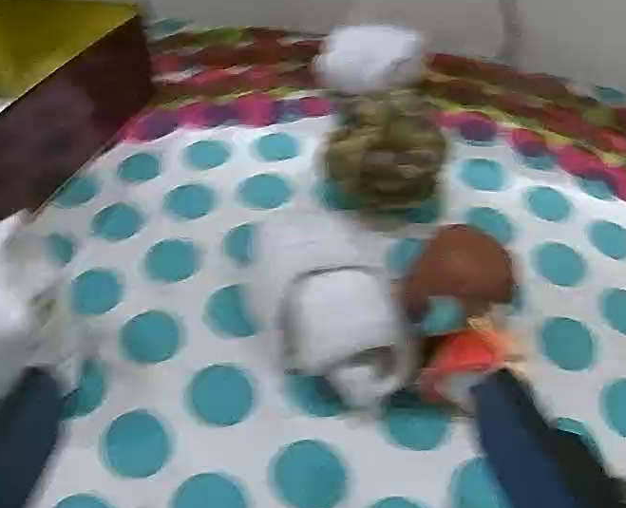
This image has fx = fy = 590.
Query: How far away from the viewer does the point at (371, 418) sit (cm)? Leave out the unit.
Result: 18.8
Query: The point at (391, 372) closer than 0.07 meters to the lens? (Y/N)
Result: N.
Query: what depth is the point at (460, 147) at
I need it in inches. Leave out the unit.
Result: 11.5
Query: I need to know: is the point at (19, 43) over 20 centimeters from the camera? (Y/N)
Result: Y.
